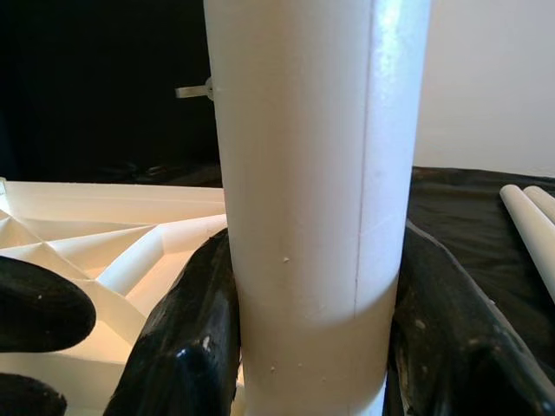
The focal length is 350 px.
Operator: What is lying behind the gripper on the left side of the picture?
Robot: a pale panel with raised ribs
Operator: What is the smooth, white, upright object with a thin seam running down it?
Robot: It is a white cylindrical tube that looks like a furniture leg.
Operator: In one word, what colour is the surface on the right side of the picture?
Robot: black
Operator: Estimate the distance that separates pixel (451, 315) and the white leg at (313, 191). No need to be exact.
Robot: ~3 cm.
